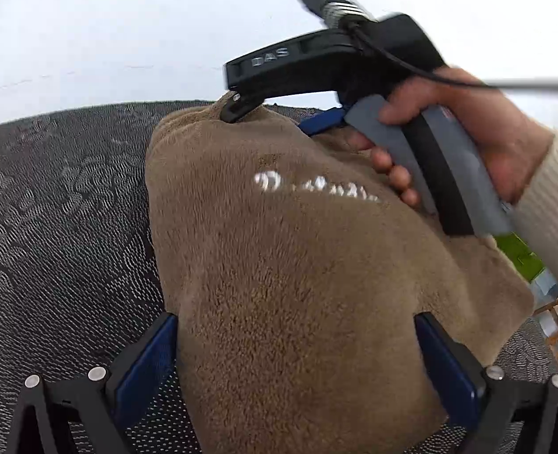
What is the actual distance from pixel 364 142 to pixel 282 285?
0.458 ft

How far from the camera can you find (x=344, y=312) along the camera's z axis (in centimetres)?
11.0

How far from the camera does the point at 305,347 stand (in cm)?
10.2

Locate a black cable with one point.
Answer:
(521, 84)

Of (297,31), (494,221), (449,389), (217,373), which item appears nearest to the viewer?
(449,389)

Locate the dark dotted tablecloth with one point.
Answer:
[49,216]

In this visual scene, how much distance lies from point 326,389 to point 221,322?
51 mm

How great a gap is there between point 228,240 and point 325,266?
0.05 m

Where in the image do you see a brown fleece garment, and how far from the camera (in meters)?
[302, 270], 0.117 meters

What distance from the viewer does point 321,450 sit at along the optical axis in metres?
0.08

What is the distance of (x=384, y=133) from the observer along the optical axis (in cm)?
18.2

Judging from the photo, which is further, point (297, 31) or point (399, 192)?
point (297, 31)

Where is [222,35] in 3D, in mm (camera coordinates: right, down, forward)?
(-104, -333, 388)

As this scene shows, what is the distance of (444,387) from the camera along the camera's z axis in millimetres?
76

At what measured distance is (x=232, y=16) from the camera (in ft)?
1.20

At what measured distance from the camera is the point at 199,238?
0.13 metres

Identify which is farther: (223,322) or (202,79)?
(202,79)

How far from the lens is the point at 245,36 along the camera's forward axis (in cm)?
40.4

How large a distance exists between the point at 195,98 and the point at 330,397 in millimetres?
498

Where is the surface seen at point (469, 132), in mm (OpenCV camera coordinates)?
(128, -66, 146)
